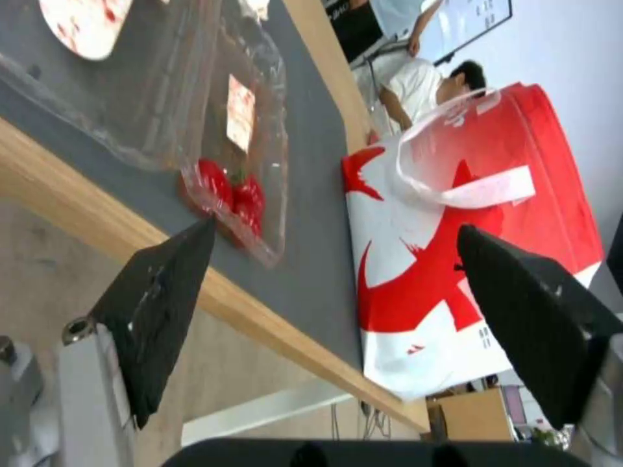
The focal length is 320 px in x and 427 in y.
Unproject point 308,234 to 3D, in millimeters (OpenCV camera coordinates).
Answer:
(-2, -1, 378)

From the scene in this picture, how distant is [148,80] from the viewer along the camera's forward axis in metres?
0.21

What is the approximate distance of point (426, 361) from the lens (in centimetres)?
40.8

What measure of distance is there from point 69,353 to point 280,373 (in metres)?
1.49

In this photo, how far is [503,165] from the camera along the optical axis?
0.34 metres

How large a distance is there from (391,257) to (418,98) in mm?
2042

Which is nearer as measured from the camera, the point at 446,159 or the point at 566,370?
the point at 566,370

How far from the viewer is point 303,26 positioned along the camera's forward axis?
56.5 cm

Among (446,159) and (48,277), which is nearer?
(446,159)

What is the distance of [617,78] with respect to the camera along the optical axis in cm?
267.9

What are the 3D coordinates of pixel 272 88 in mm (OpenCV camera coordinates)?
(-41, -117, 334)

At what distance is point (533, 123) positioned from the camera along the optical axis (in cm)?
33.2

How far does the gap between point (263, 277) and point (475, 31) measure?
3230 millimetres

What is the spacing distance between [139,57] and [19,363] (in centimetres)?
18.4

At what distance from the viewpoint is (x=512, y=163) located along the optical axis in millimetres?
334

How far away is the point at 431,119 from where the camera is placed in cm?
40.6

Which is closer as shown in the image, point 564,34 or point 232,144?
point 232,144
